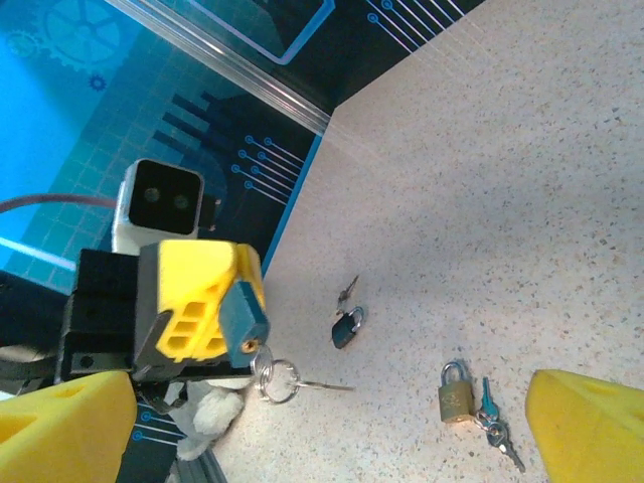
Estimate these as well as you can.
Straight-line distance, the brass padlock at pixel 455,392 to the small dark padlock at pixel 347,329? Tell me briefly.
Approximately 6.5 in.

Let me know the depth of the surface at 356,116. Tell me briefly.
29.0 in or so.

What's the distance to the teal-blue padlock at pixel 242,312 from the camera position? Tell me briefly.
Depth: 6.1 in.

